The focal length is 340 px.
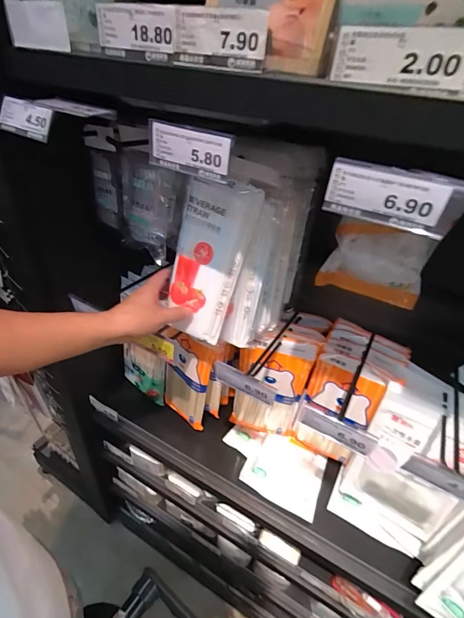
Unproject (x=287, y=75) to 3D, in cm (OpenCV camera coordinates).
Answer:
(4.2, -19.0, 30.4)

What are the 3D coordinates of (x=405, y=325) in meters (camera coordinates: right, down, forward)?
(0.333, 0.037, 0.702)

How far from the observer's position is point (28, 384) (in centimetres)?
75.0

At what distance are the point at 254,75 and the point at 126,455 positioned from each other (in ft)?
2.880

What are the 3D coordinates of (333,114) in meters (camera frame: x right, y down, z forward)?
(0.077, -0.151, 0.290)

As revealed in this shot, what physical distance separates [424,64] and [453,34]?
1.9cm

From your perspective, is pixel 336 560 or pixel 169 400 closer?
pixel 336 560

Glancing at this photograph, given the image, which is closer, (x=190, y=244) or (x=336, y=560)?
(x=190, y=244)

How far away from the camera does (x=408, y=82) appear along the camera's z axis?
277 millimetres

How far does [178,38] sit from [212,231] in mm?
224

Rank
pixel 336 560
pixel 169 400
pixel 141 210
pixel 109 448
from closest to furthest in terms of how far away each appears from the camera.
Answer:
pixel 141 210
pixel 336 560
pixel 169 400
pixel 109 448

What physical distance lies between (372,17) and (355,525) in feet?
2.503

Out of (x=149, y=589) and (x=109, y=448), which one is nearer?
(x=149, y=589)

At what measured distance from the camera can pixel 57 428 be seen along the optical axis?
1208 millimetres

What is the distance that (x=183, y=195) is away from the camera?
596mm

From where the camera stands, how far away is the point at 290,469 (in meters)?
0.732

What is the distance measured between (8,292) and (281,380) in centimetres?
55.4

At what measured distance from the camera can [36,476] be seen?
1.297 m

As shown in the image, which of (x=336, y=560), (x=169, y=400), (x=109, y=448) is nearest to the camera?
(x=336, y=560)

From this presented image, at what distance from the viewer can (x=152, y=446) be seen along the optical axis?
2.508 ft

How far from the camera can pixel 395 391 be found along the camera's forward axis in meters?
0.585

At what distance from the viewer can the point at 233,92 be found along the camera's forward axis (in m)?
0.319

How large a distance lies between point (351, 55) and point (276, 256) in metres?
0.300
